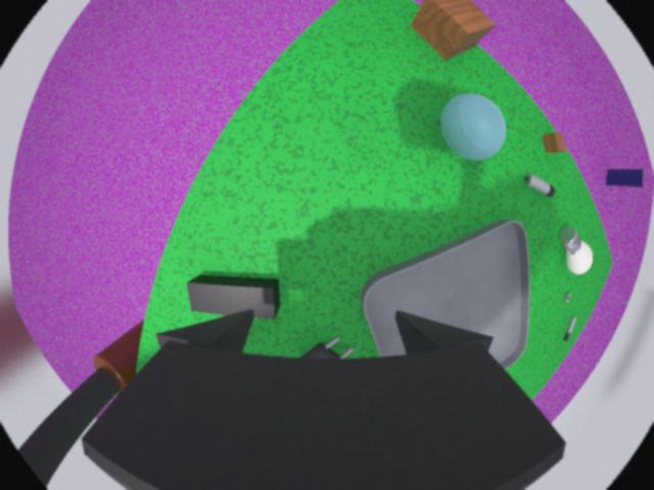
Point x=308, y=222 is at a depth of seven inches.
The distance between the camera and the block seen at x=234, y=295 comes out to seven inches.
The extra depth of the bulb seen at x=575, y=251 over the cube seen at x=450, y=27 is two inches.
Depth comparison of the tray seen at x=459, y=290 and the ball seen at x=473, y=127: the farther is the tray.
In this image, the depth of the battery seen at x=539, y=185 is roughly seven inches.
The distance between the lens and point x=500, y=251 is seven inches.
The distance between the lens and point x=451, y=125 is five inches.
